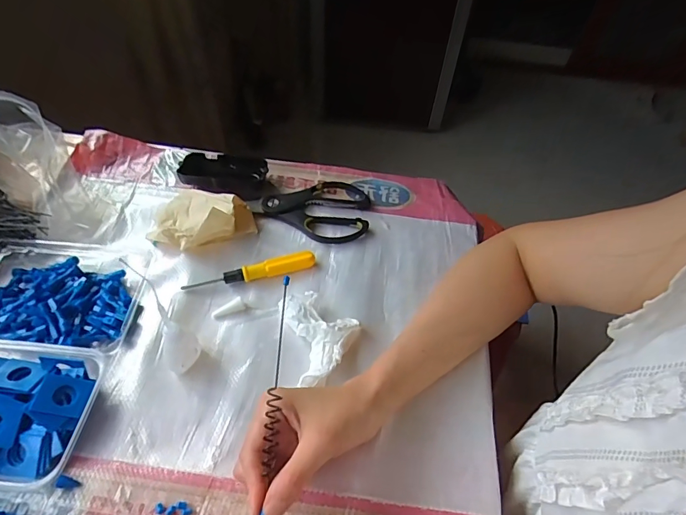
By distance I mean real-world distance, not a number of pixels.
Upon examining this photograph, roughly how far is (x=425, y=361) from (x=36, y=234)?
441 mm

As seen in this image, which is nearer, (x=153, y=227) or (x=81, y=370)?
(x=81, y=370)

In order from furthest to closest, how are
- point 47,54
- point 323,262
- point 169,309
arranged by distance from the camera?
point 47,54 → point 323,262 → point 169,309

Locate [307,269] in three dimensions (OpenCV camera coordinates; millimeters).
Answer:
(-41, 14, 492)

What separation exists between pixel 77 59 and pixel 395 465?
157.9 centimetres

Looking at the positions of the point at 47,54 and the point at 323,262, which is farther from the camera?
the point at 47,54

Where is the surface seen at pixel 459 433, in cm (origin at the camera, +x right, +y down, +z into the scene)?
(10.6, 15.9, 39.2)

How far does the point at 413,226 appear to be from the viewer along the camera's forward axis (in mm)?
551

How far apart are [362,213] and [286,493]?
34.0cm

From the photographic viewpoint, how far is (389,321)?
1.520 feet

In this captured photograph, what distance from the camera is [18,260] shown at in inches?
18.53

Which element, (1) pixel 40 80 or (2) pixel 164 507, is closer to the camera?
(2) pixel 164 507

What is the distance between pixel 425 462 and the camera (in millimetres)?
376

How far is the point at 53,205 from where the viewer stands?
49.9cm

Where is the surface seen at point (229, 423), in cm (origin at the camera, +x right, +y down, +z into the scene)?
(-10.2, 14.9, 38.7)

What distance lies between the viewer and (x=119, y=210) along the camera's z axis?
54.0 cm

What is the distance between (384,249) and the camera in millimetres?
522

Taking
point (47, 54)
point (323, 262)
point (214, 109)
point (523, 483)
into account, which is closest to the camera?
point (523, 483)

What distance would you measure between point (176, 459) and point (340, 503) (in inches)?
5.64

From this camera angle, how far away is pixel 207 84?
64.76 inches

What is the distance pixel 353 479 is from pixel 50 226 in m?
0.429

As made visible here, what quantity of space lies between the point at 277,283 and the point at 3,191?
0.358 m

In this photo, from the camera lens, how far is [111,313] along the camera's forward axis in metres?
0.436
